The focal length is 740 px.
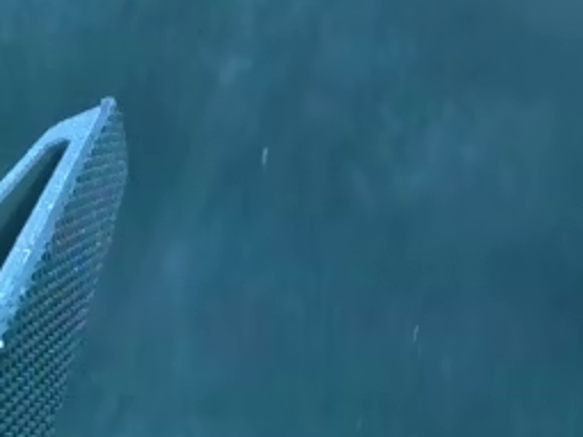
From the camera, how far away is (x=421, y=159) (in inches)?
13.82

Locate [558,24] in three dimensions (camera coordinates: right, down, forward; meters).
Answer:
(0.140, -0.101, 0.373)

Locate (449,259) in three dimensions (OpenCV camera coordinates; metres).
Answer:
(0.073, 0.019, 0.338)

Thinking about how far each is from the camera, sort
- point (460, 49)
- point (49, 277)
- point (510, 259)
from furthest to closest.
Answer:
point (460, 49), point (510, 259), point (49, 277)

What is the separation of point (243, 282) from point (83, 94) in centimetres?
11.8

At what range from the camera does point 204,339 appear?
32.5 centimetres

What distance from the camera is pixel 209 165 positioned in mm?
347

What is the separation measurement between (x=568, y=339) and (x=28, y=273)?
0.285 m

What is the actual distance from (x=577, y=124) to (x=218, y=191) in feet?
0.586

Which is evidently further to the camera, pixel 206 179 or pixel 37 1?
pixel 37 1

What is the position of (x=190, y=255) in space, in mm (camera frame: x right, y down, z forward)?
(-44, 16, 335)

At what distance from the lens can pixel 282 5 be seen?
371 mm

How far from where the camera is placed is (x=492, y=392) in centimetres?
32.2

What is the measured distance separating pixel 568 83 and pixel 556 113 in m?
0.018

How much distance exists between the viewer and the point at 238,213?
341 mm

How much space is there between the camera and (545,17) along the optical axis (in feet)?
1.225

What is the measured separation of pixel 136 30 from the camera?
365 mm

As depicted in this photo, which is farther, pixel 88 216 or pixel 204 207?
pixel 204 207

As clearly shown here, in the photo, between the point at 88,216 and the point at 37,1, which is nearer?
the point at 88,216

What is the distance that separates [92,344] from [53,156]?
22.2 centimetres

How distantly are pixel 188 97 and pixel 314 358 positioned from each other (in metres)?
0.135

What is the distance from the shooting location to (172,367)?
32.2 centimetres

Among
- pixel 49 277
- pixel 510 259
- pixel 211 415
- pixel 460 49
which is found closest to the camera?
pixel 49 277
